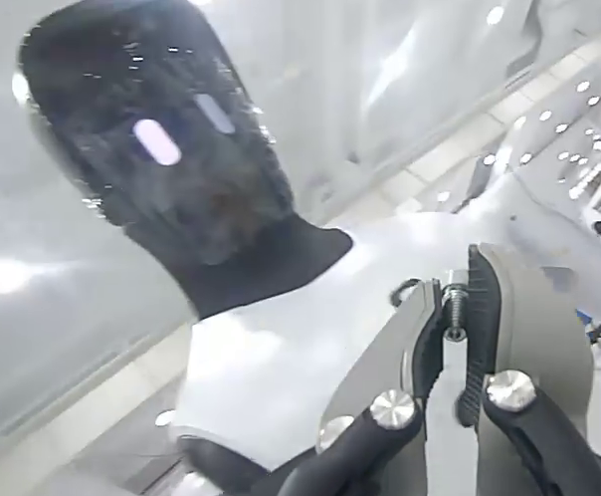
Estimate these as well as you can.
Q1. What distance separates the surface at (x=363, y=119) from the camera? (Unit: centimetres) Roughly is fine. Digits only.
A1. 510

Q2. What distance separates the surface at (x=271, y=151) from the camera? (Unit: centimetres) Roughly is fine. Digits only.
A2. 45

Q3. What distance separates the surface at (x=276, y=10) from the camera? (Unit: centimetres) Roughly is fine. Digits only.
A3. 405

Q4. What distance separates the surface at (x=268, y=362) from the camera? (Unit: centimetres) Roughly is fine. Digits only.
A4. 35

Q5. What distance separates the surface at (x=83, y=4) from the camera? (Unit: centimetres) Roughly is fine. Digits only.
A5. 41

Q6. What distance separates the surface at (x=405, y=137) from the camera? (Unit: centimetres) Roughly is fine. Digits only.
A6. 560

